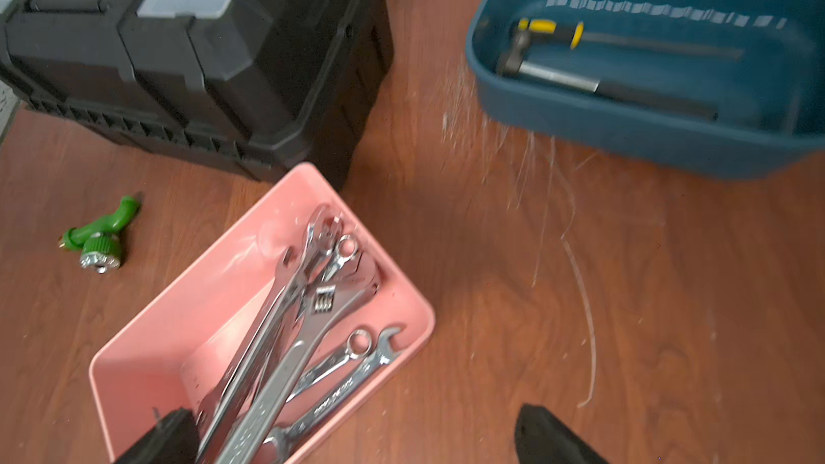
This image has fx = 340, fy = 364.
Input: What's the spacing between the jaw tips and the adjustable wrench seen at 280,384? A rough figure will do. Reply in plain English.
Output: Estimated at 7 inches.
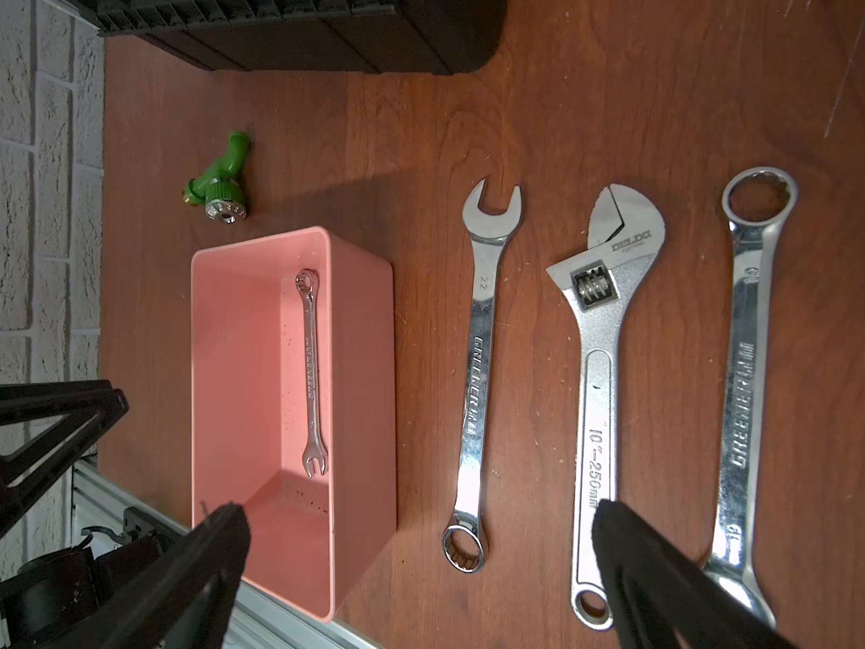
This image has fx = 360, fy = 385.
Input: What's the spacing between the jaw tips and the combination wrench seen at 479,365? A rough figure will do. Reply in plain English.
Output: Estimated at 6 inches.
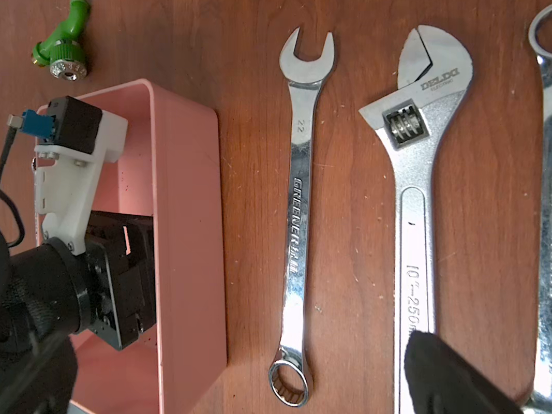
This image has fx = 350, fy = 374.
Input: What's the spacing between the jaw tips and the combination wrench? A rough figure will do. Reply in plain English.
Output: Estimated at 6 inches.
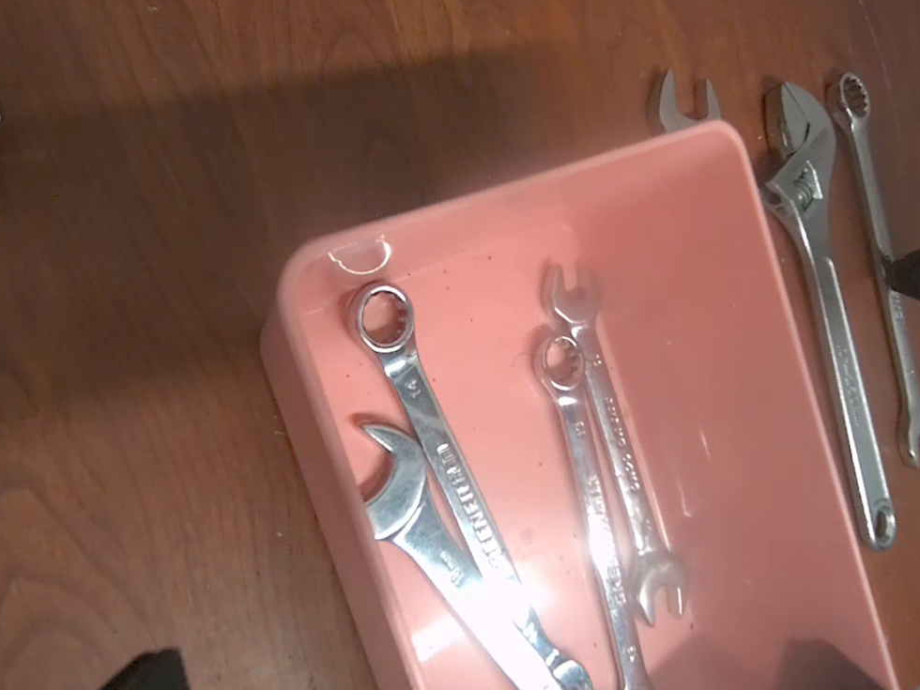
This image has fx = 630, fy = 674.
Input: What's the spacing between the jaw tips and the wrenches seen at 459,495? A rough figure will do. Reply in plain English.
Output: Estimated at 5 inches.
